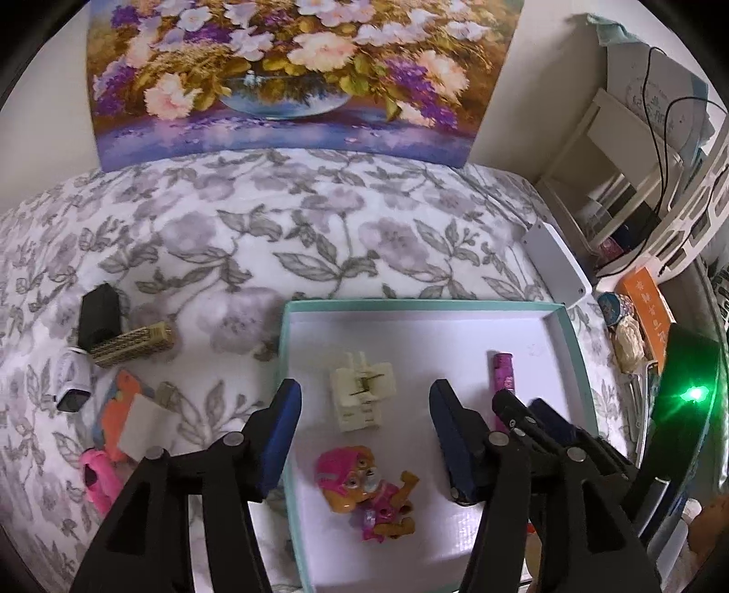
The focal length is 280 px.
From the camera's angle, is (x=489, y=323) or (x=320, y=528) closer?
(x=320, y=528)

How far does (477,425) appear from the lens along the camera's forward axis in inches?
3.20

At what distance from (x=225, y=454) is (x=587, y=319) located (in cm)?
41.9

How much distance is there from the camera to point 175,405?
0.162 m

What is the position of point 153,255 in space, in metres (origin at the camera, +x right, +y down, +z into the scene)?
(-0.200, -0.056, 0.208)

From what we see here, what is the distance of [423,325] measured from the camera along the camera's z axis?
0.231 m

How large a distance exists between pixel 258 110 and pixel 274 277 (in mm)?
231

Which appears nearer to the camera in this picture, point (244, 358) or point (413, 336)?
point (244, 358)

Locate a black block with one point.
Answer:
[98,314]

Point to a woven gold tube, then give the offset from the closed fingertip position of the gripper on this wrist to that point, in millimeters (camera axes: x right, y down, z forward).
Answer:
(132, 349), offset (-172, -8, 25)

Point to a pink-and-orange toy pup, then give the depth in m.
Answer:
(369,492), 0.138 m

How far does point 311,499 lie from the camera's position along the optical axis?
0.154 m

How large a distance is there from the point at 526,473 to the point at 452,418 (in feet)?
0.112

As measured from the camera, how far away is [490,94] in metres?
0.267

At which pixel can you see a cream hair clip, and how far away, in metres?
(361, 394), 0.154 metres

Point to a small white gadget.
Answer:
(70, 381)

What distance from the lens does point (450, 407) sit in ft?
0.300

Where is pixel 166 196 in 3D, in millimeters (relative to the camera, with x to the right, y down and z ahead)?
(-226, -135, 243)

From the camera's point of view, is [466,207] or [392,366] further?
[466,207]

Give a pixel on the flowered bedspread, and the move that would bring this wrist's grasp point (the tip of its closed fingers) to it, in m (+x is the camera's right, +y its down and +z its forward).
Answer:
(273, 219), offset (-0.088, -0.127, 0.122)

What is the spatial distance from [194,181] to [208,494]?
33.1cm

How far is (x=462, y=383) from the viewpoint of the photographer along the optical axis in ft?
0.703

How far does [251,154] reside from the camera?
29.7cm
